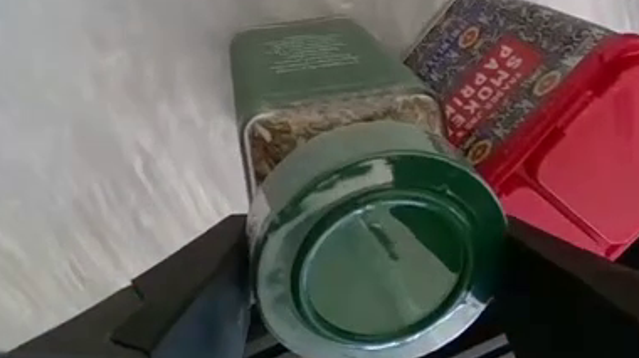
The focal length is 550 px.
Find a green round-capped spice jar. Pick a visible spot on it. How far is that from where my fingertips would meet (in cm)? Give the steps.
Where the fingertips would meet: at (373, 239), depth ~ 10.9 cm
Green round-capped spice jar: at (375, 219), depth ~ 8.8 cm
Forward = object depth - fingertip depth = 8.8 - 10.9 = -2.1 cm
Right of the fingertips ~ -0.2 cm
Down from the fingertips ~ -0.7 cm
Total distance = sqrt(forward**2 + right**2 + down**2) = sqrt((-2.1)**2 + (-0.2)**2 + (-0.7)**2) = 2.2 cm
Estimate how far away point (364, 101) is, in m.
0.114
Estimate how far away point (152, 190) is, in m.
0.196
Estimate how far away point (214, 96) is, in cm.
18.7
